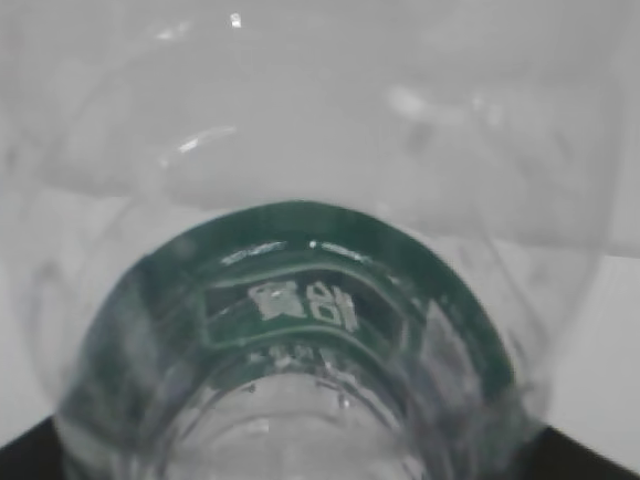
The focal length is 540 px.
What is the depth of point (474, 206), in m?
0.434
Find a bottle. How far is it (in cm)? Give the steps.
Pixel: (272, 133)
Endpoints: (0, 249), (601, 249)
Apparent size = 601 - 0 = 601 px
Real size ~ 45.1 cm
Distance = focal length * real size / apparent size = 540 * 45.1 / 601 = 40.5 cm
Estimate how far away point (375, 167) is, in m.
0.425
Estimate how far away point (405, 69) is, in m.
0.384
